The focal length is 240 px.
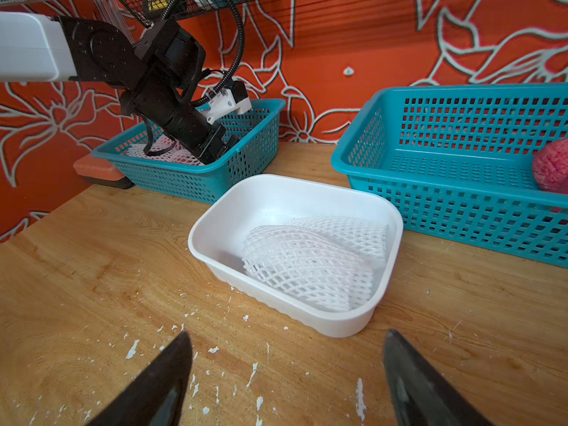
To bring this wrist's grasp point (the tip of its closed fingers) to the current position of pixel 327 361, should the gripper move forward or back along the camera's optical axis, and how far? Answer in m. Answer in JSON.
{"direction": "forward", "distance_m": 0.143}

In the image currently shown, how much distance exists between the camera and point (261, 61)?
552 mm

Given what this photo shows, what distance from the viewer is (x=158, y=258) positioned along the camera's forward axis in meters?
0.394

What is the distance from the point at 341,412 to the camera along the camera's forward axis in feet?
0.685

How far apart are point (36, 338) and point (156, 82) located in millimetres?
363

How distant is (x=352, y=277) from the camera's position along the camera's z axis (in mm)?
216

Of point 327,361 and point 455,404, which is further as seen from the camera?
point 327,361

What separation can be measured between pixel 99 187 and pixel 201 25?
45.9 centimetres

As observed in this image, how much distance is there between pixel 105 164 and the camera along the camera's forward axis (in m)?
0.578

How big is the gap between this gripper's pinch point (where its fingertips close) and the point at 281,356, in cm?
17.8

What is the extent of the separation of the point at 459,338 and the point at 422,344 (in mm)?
36

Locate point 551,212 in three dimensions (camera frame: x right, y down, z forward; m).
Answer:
(0.243, 0.000, 0.210)

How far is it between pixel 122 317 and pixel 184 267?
0.093m

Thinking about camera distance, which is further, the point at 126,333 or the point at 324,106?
the point at 324,106

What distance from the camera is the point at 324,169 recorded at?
48.7 cm

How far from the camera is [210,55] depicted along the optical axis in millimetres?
604

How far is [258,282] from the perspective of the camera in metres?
0.243

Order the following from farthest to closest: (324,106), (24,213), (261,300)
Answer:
1. (24,213)
2. (324,106)
3. (261,300)

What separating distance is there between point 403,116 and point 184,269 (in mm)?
454

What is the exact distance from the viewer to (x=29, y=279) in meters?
0.419

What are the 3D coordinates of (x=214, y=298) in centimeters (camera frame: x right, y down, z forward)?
(-9.1, 10.4, 31.7)

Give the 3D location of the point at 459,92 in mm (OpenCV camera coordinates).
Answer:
(284, -182, 374)

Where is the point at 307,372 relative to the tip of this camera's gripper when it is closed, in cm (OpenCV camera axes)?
(2.0, 9.6, 13.9)

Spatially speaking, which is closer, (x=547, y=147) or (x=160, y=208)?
(x=547, y=147)

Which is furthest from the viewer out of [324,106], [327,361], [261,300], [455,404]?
[324,106]

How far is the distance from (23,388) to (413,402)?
41.7 centimetres

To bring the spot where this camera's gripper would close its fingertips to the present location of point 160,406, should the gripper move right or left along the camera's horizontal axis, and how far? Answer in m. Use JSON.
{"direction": "left", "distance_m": 0.041}
